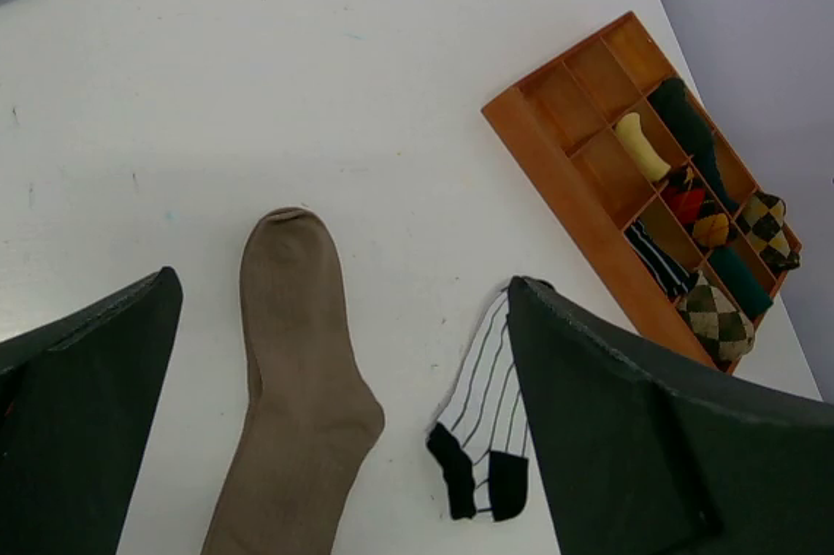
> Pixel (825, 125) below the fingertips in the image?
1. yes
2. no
2. no
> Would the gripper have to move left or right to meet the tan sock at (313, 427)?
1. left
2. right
1. left
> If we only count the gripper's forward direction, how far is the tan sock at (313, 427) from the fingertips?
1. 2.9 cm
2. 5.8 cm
2. 5.8 cm
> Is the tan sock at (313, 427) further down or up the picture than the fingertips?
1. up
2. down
2. down
